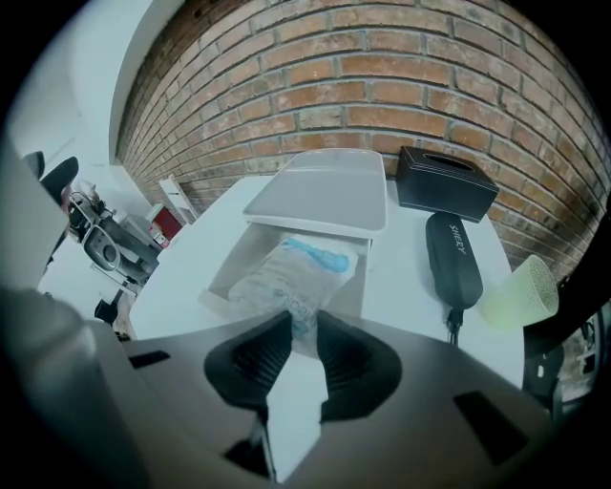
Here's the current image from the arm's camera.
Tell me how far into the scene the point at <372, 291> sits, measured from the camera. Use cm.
17.7

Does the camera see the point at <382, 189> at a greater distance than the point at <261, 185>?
No.

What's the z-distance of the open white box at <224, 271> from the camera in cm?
16.1

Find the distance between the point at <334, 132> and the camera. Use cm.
30.2

